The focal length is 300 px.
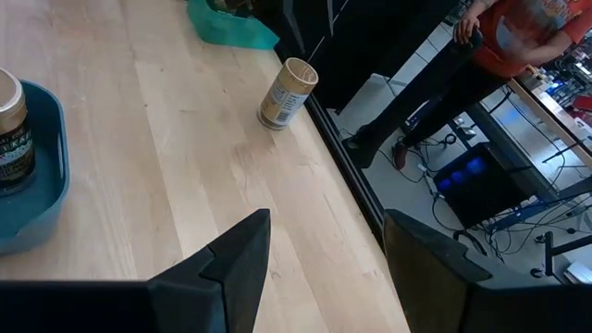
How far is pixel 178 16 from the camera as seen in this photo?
1.896ft

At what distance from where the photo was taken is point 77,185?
0.316m

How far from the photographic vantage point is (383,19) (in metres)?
1.624

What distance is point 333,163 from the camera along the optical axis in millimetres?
550

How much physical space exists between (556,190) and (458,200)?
1.912ft

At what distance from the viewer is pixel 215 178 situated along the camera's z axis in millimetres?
408

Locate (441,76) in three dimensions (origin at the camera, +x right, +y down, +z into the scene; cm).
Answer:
(68.9, -44.1, 142.7)

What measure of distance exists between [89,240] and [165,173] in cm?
11.1

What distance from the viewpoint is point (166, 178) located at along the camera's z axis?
1.225 feet

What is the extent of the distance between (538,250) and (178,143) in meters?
3.147

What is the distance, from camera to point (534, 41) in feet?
4.547

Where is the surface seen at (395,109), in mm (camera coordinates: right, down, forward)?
(542, -327, 1663)

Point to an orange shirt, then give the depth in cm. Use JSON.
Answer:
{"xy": [518, 37], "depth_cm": 139.8}

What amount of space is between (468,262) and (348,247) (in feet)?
1.316

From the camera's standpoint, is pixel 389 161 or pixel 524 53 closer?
pixel 524 53

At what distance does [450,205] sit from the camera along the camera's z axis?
229.7cm

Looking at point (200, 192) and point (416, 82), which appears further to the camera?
point (416, 82)
